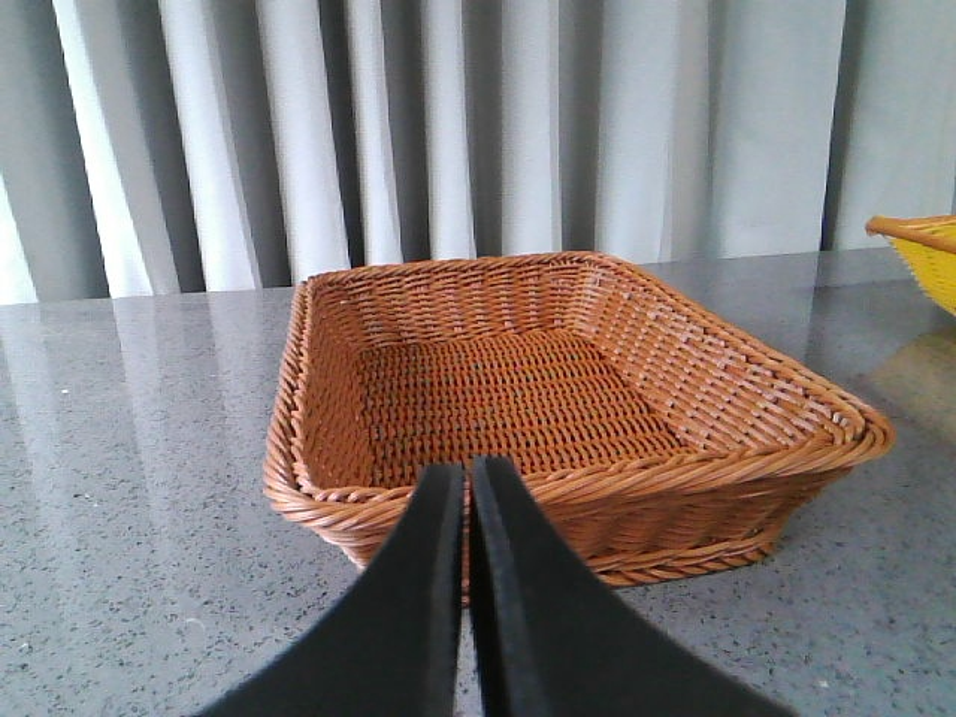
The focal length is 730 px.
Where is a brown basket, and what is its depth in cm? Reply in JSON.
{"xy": [662, 433], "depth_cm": 39.9}
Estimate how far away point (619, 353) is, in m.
0.489
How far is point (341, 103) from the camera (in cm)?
72.2
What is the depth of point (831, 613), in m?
0.280
